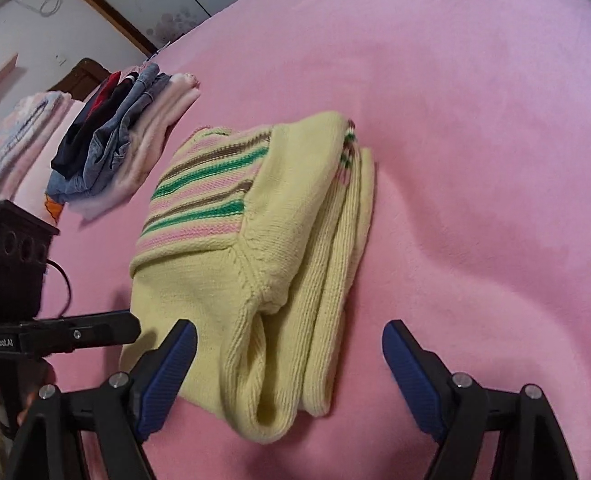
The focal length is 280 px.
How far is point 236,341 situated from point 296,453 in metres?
0.07

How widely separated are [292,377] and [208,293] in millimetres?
59

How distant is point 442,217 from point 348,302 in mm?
68

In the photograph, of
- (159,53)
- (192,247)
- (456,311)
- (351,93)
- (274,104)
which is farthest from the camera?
(159,53)

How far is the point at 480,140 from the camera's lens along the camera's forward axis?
0.14 m

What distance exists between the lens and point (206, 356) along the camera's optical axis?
5.14 inches

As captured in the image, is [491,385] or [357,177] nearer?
[491,385]

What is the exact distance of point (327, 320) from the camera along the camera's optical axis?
4.93 inches

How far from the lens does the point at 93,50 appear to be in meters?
1.27

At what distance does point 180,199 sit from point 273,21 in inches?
19.18

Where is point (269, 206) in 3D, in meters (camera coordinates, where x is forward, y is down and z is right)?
(0.139, -0.017, -0.013)

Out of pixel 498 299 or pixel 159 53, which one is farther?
pixel 159 53

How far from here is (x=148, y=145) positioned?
0.36m

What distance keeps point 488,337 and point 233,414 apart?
0.392 ft

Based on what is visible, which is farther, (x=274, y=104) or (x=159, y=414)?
(x=274, y=104)

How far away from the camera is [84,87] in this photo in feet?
3.88

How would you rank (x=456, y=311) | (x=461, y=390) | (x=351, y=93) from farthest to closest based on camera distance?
(x=351, y=93) → (x=456, y=311) → (x=461, y=390)

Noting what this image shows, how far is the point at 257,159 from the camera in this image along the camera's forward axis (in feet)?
0.53

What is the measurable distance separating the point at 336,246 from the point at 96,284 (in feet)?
1.15

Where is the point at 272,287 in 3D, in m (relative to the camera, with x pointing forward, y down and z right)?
(0.119, 0.021, -0.010)

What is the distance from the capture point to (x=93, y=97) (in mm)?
357

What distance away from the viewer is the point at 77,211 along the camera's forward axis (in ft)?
1.44

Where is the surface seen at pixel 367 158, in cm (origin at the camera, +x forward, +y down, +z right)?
(16.6, -5.1, 4.5)
